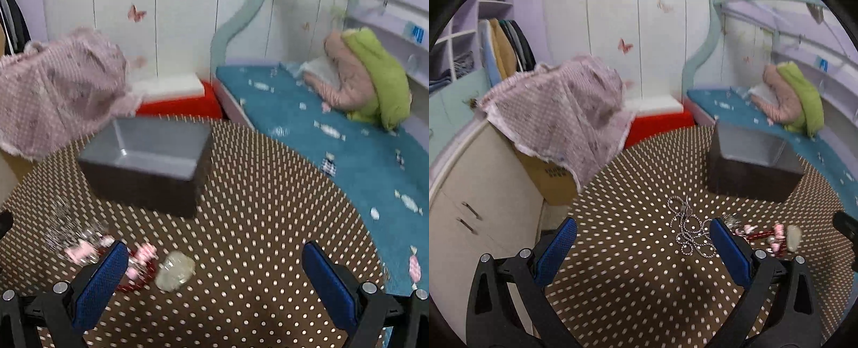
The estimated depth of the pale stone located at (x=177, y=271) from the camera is 193 mm.
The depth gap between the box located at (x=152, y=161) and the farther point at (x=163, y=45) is 926 mm.
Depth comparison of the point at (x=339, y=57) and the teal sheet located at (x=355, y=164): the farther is the point at (x=339, y=57).
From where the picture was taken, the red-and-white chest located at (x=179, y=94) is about 1210 mm away.
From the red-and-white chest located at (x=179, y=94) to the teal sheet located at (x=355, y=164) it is 1002 mm.
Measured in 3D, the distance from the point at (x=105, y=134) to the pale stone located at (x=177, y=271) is 194 mm.
